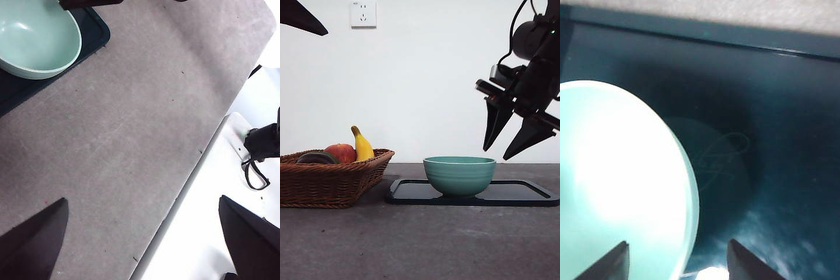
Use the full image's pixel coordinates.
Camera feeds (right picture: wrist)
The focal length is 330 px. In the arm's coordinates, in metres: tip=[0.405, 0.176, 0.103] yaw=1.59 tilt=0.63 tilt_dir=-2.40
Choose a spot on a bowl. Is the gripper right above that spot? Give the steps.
Bowl: pixel (577, 195)
Where the gripper would land: (690, 248)
Error right in the image: about -0.093 m
Error up in the image: about 0.022 m
Image right, in the arm's axes = (cos(yaw), sin(yaw)) = (cos(1.59), sin(1.59)) = (-0.019, 1.000)
Image up, in the arm's axes = (-sin(yaw), cos(yaw)) = (-1.000, -0.019)
Move = error right * image right + error up * image up = -0.093 * (-0.019, 1.000) + 0.022 * (-1.000, -0.019) = (-0.020, -0.093) m
New position = tip + move = (0.405, 0.176) + (-0.020, -0.093) = (0.385, 0.083) m
Length of the move = sqrt((-0.020)^2 + (-0.093)^2) = 0.095 m
Lined up (within 0.02 m)? 0.095 >= 0.02, so no
